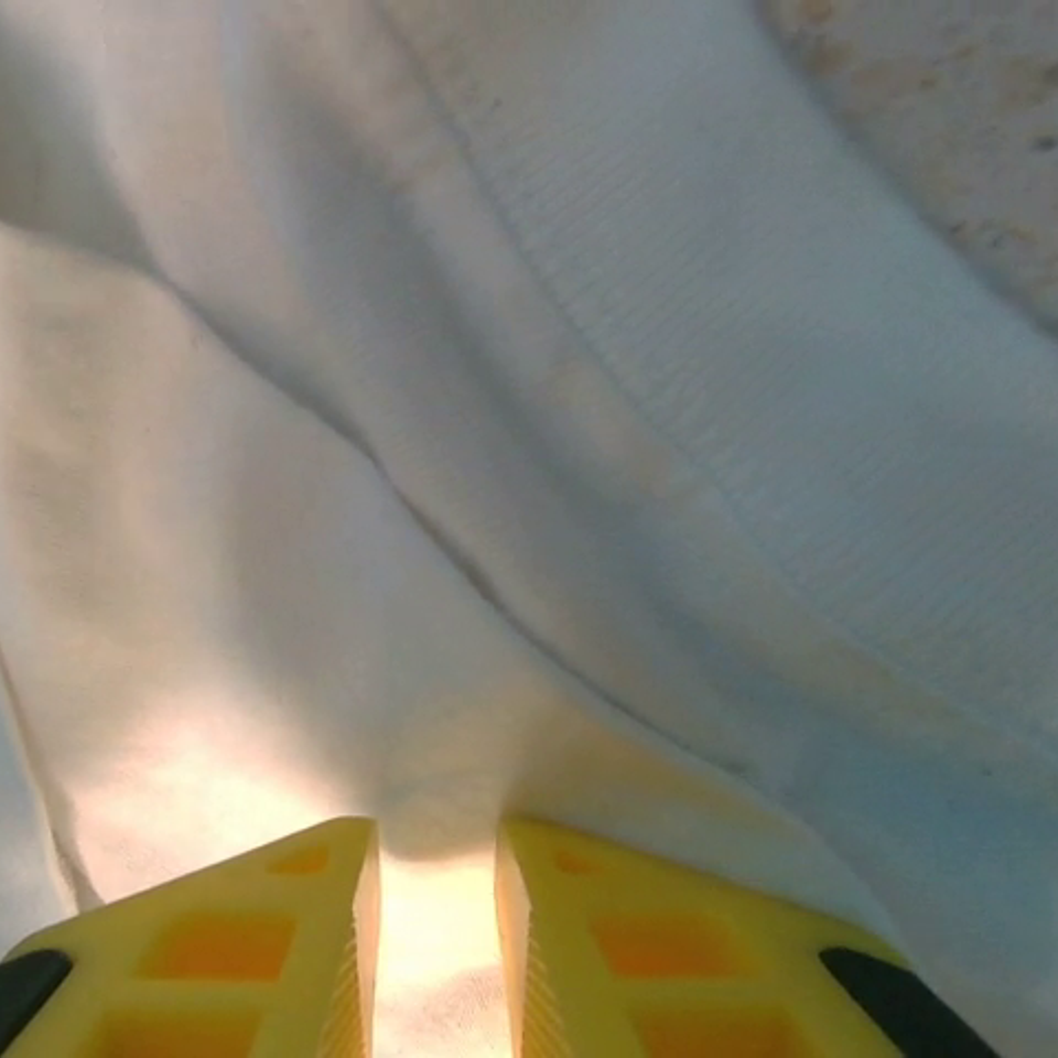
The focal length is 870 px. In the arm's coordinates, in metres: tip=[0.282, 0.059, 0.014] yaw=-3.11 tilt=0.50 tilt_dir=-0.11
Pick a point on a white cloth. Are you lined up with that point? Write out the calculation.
White cloth: pixel (270, 486)
Spot straight below the gripper: (443, 852)
Error right in the picture ≈ -0.021 m
Error up in the picture ≈ 0.038 m
Picture right, in the arm's axes = (cos(yaw), sin(yaw)) = (cos(-3.11), sin(-3.11)) = (-1.000, -0.032)
Picture up, in the arm's axes = (-sin(yaw), cos(yaw)) = (0.032, -1.000)
Move = error right × picture right + error up × picture up = -0.021 × (-1.000, -0.032) + 0.038 × (0.032, -1.000) = (0.022, -0.037) m
New position = tip + move = (0.282, 0.059) + (0.022, -0.037) = (0.304, 0.022) m
Distance to move = √(0.022² + (-0.037)²) = 0.043 m
Lined up (within 0.02 m)? 0.043 ≥ 0.02, so no
